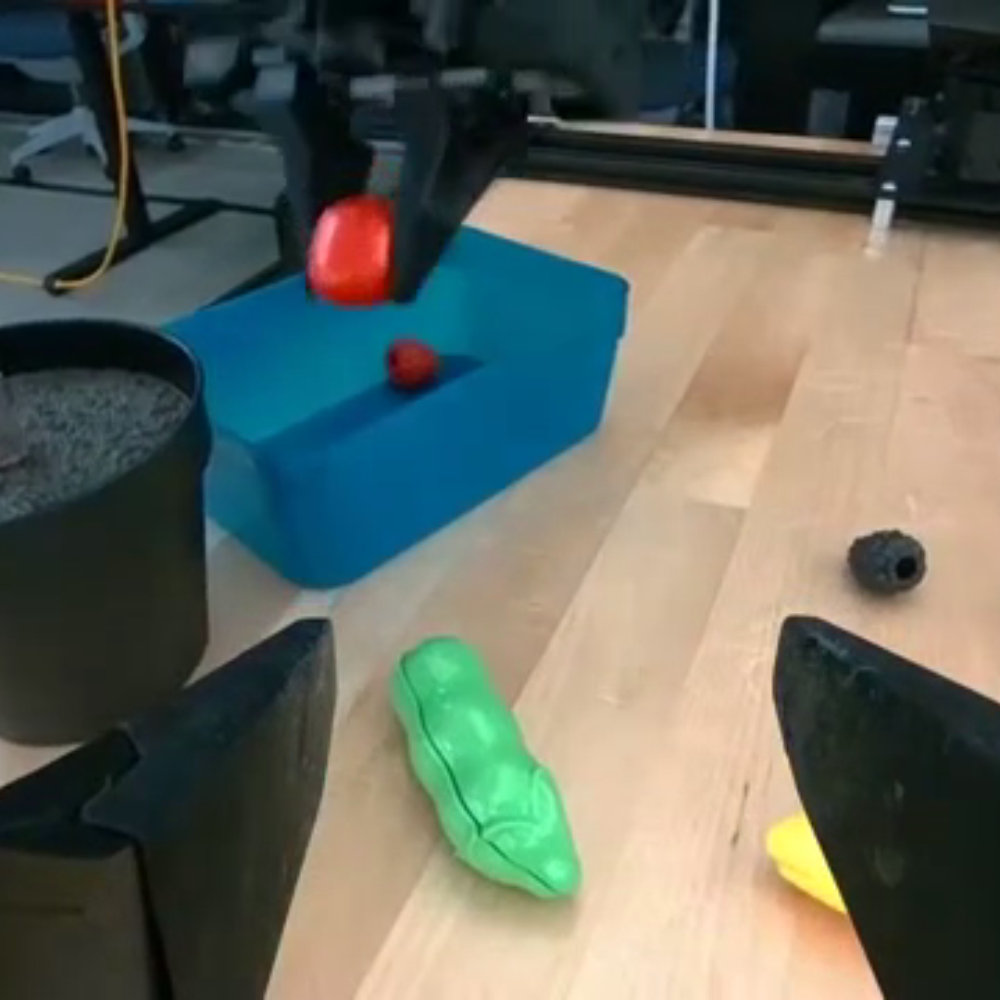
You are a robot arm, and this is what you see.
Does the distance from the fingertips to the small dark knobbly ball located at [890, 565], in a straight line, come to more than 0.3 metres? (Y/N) N
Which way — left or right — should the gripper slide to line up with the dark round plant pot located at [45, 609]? left
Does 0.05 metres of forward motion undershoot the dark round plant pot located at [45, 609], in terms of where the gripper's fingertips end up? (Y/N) Y
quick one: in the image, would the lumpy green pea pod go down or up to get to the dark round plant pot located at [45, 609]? up
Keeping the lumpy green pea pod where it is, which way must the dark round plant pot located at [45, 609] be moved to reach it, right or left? right
